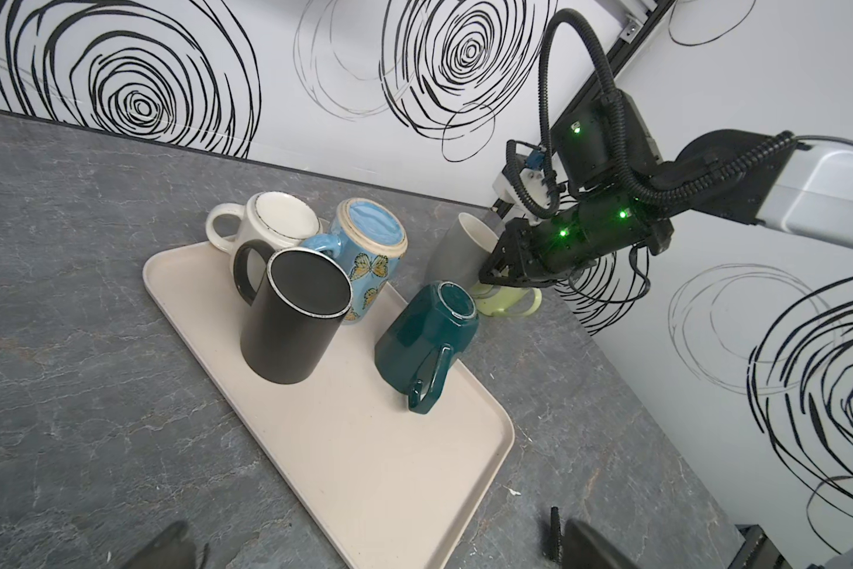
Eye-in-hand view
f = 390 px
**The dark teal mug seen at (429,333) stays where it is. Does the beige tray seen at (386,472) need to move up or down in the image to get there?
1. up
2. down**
1. up

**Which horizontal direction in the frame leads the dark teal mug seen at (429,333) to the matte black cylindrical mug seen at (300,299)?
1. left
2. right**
1. left

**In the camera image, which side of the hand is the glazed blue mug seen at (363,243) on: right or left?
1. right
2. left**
2. left

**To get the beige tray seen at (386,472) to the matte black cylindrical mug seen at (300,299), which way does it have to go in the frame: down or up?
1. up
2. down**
1. up

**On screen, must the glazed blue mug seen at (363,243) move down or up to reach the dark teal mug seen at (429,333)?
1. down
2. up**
1. down

